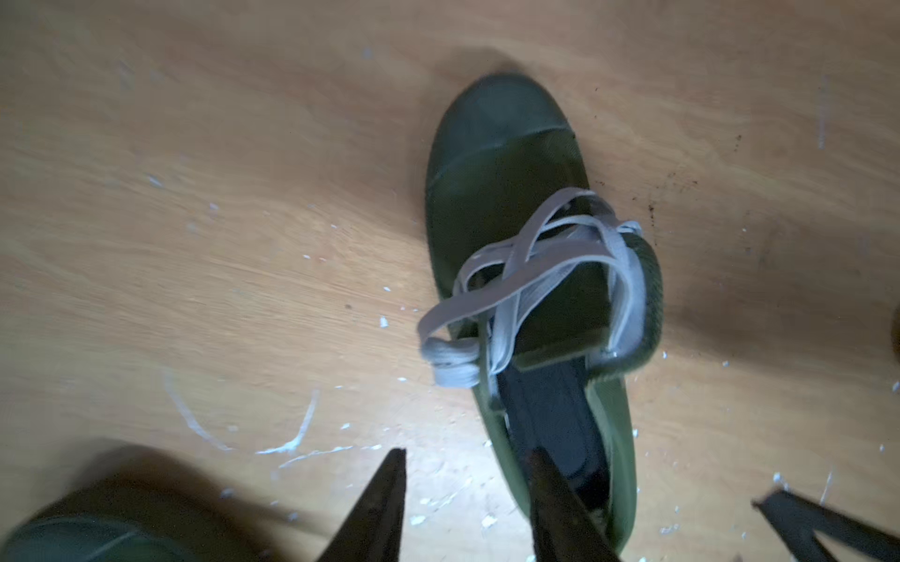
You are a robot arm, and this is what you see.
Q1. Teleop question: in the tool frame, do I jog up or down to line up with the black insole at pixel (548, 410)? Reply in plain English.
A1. It's down in the gripper's frame.

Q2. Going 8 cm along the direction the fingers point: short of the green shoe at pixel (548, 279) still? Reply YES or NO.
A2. NO

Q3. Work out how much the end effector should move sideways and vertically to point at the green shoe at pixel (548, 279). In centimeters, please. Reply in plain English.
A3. It needs 3.9 cm right and 2.8 cm up.

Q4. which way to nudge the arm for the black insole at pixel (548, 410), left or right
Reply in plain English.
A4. Confirmed: right.

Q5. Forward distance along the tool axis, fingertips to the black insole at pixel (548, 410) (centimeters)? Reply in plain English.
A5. 5.9 cm ahead.

